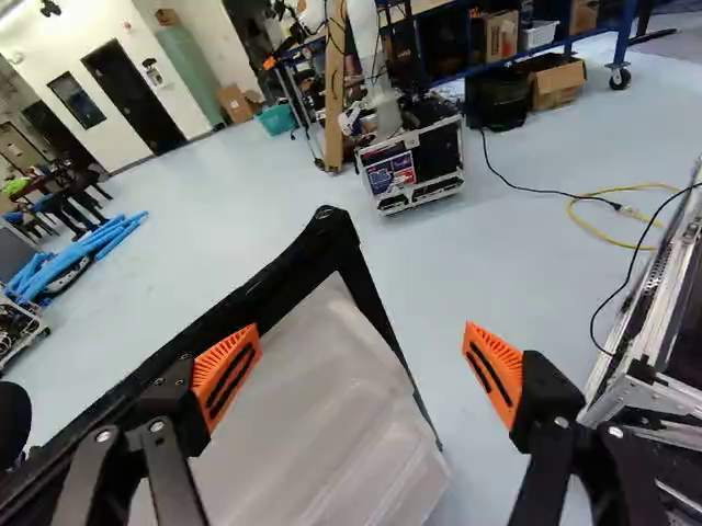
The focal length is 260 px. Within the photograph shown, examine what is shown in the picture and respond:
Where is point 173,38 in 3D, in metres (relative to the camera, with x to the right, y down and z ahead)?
(-3.684, -4.616, 4.956)

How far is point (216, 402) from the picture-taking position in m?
0.131

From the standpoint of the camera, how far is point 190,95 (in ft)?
17.692

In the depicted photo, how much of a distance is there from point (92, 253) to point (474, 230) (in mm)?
3692

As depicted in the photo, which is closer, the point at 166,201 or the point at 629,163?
the point at 629,163

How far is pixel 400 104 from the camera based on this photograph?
4.614 ft

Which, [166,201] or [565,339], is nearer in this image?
[565,339]

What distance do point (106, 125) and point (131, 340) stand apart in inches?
267.71

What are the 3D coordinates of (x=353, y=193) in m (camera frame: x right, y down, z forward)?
(-0.061, -0.608, 1.979)

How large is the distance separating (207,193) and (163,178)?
2134 mm

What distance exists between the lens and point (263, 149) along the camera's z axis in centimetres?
369.1

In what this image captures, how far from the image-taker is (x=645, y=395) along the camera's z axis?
0.283 meters

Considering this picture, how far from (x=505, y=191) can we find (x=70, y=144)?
8.470 meters

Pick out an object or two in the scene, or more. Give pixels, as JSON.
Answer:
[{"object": "door", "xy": [319, 406]}]

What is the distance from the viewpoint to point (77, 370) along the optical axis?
1.516 metres

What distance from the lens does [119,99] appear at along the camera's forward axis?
5.277 metres

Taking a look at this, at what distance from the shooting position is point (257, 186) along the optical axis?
2723 millimetres

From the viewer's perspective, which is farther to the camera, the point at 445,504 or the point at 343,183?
the point at 343,183
